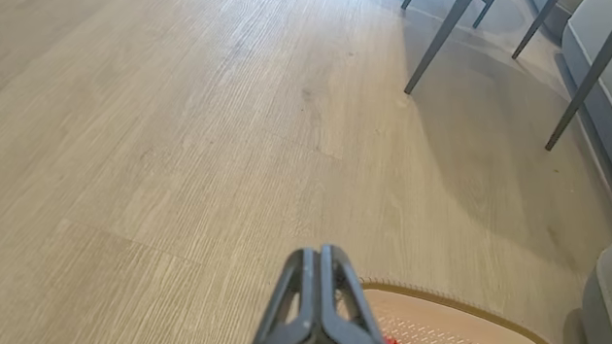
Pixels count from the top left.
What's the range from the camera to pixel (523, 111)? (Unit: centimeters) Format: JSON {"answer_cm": 123.8}
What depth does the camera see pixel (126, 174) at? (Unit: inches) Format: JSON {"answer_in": 27.3}
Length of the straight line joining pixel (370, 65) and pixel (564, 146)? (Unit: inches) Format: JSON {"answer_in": 21.3}
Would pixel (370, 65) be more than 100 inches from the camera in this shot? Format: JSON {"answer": false}
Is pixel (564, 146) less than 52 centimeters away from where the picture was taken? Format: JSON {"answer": false}
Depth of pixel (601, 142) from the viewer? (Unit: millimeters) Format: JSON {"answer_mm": 1258}
